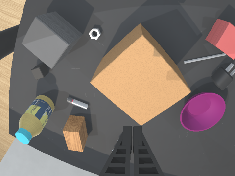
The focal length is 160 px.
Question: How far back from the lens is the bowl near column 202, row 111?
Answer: 0.306 m

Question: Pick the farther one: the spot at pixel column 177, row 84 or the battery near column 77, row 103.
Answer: the battery near column 77, row 103

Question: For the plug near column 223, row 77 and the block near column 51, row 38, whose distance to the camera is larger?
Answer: the plug

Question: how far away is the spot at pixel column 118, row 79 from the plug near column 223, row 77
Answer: 0.182 m

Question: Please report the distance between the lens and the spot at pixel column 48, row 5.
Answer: 0.232 m

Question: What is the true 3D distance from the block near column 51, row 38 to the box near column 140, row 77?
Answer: 0.127 m

